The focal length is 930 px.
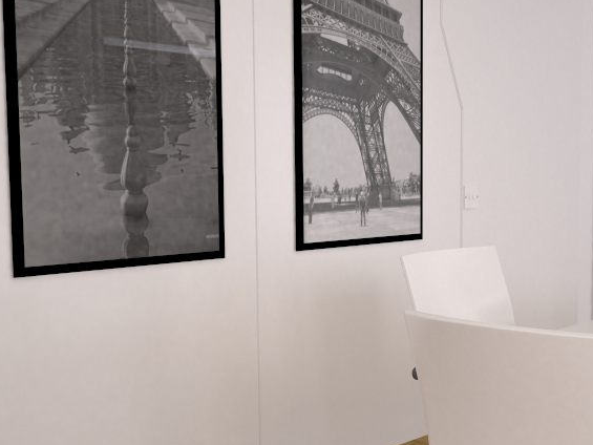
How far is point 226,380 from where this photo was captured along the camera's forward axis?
3225 millimetres

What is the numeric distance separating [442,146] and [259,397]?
1.46 meters

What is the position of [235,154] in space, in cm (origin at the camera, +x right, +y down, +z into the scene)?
(-21, -23, 323)

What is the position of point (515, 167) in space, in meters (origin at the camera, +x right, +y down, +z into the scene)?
(1.08, -0.27, 4.57)

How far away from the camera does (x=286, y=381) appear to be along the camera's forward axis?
135 inches

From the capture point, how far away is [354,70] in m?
3.64

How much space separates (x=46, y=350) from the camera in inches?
107

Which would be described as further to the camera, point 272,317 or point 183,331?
point 272,317

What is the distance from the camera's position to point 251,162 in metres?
3.29

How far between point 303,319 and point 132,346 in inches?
30.9

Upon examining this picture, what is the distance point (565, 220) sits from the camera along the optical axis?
4958 millimetres

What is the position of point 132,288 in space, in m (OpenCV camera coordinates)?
(-0.51, 0.21, 2.93)

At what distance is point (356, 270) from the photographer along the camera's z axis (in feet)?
12.2

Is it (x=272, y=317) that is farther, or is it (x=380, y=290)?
(x=380, y=290)

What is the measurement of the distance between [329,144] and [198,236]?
0.72 m

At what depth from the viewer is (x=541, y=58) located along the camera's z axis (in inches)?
186

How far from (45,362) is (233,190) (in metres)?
0.89

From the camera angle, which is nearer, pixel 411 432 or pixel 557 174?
pixel 411 432

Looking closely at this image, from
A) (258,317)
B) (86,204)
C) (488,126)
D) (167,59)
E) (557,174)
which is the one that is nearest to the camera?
(86,204)

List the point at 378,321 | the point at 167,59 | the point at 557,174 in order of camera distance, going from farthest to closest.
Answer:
1. the point at 557,174
2. the point at 378,321
3. the point at 167,59

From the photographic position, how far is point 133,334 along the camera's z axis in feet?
9.65

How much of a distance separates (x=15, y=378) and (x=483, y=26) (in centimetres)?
272

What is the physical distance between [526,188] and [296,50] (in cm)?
175
